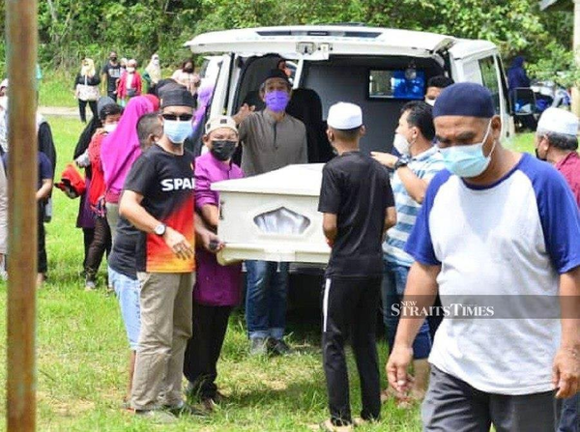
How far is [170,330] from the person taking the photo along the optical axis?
6.97 metres

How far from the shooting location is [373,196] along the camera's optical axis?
697cm

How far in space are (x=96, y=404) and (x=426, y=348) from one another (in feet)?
6.47

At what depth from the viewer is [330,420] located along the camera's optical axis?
7.00 metres

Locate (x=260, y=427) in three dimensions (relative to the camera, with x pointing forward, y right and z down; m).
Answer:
(7.07, -0.16, 1.16)

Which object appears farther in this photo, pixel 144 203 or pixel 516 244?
pixel 144 203

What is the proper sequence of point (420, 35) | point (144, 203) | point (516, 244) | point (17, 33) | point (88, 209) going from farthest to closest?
point (88, 209)
point (420, 35)
point (144, 203)
point (516, 244)
point (17, 33)

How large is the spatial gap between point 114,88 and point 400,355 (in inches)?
1087

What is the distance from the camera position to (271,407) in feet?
24.7

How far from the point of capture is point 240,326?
961 cm

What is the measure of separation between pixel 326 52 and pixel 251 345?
205cm

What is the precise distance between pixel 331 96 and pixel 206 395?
4.38 meters

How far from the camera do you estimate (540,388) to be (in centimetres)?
459

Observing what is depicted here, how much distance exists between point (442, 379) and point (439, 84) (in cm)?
418

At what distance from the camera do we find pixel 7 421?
161 inches

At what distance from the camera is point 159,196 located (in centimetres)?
688

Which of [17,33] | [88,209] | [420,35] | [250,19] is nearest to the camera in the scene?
[17,33]

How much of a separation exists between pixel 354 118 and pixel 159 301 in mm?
1445

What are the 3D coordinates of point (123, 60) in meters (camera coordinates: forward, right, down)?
(32.69, -4.23, -3.95)

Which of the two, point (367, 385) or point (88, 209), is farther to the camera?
point (88, 209)

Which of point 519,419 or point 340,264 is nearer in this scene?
point 519,419

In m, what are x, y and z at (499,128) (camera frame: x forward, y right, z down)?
(4.78, 0.78, -0.33)

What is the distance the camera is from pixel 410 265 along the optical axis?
24.5 ft
